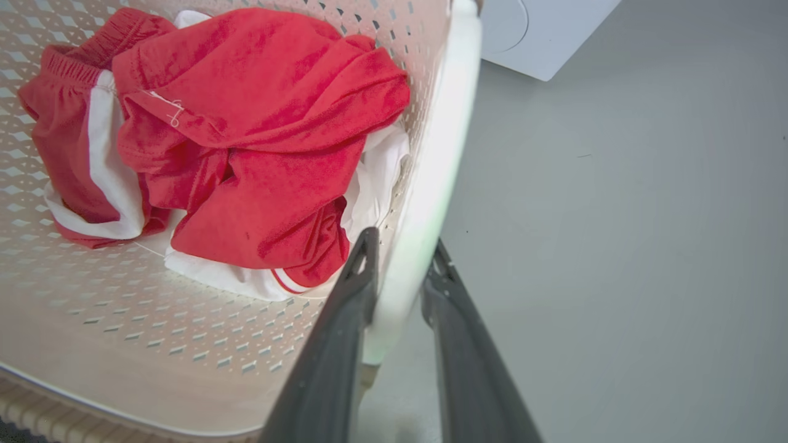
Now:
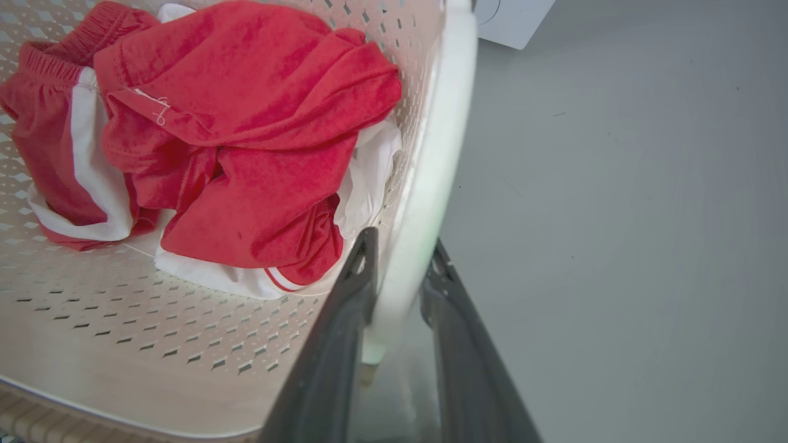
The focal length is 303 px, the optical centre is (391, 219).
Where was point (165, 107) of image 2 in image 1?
moved
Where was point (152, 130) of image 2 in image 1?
moved
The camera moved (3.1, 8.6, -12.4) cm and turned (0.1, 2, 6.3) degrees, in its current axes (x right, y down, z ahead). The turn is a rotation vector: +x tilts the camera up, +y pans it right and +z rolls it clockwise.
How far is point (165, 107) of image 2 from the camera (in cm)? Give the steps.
Match in image 1: it moved, so can't triangulate
Depth by eye ~ 18.9 cm
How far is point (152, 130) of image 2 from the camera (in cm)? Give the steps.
Match in image 1: it moved, so can't triangulate
Depth by eye ~ 19.4 cm
